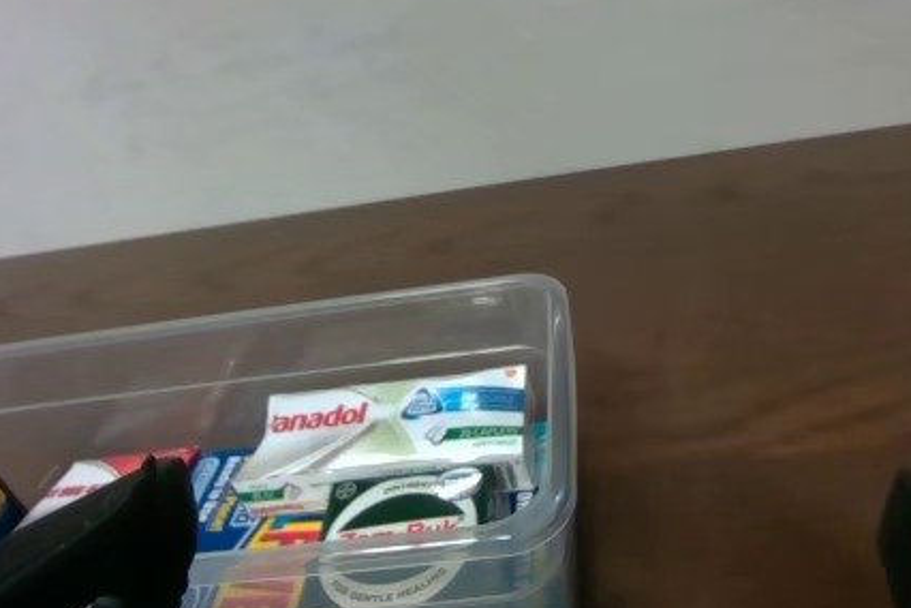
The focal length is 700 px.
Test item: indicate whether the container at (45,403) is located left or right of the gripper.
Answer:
left
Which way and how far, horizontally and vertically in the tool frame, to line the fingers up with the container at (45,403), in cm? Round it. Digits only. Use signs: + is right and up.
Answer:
(-24, -13)
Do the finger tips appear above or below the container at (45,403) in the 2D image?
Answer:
below
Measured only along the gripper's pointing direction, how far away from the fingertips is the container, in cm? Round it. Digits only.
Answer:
21
